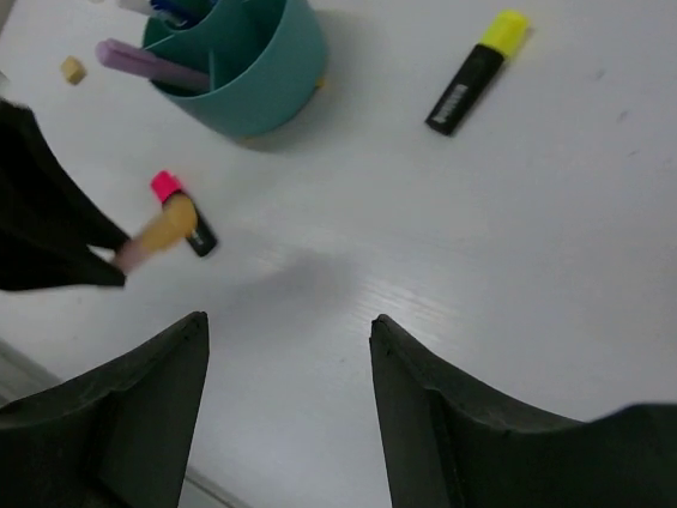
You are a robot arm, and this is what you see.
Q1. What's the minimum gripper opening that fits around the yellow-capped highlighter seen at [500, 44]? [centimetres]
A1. It measures about 2.4 centimetres.

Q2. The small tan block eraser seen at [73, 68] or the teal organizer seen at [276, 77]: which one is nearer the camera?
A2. It looks like the teal organizer is nearer.

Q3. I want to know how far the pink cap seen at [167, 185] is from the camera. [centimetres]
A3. Somewhere near 47.3 centimetres.

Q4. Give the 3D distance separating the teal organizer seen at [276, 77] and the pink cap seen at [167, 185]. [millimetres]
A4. Somewhere around 167 millimetres.

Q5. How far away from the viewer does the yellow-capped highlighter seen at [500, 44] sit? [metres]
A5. Looks like 0.359 metres.

